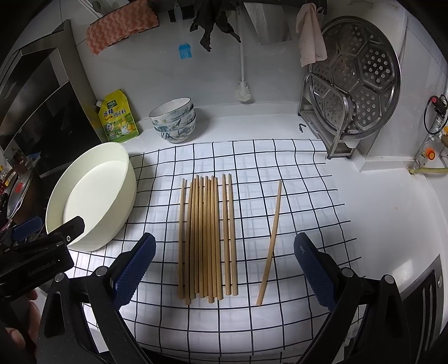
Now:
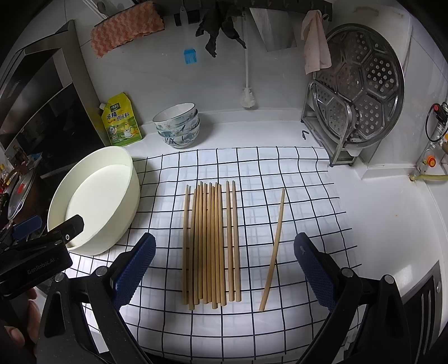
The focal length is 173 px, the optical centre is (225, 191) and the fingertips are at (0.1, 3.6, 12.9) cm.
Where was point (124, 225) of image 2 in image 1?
[121, 220]
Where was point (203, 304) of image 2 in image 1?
[199, 298]
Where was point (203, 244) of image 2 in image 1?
[200, 237]
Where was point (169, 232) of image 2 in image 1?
[165, 226]
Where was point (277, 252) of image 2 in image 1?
[275, 245]
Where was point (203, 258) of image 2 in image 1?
[199, 251]
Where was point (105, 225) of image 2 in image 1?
[102, 220]
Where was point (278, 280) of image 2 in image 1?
[275, 273]
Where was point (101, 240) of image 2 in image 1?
[98, 236]
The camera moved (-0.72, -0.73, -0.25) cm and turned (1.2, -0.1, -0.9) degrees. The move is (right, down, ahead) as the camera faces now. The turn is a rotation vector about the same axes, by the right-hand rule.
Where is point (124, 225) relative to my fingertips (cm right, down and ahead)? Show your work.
Same point in image 1: (121, 220)
Lens distortion: too large to triangulate
Estimated depth ≈ 29.3 cm
Right of the camera ≈ -19.8 cm
Down from the camera ≈ 6.7 cm
From the fingertips = (right, down, depth) − fingertips = (-19.8, 6.7, 29.3) − (0.1, 3.6, 12.9) = (-19.9, 3.1, 16.4) cm
Between the fingers? no
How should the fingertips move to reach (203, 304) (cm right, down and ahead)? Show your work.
Same point in image 1: (199, 298)
Lens distortion: too large to triangulate
Estimated depth ≈ 23.1 cm
Right of the camera ≈ -3.5 cm
Down from the camera ≈ 18.0 cm
From the fingertips = (right, down, depth) − fingertips = (-3.5, 18.0, 23.1) − (0.1, 3.6, 12.9) = (-3.6, 14.4, 10.2) cm
Between the fingers? no
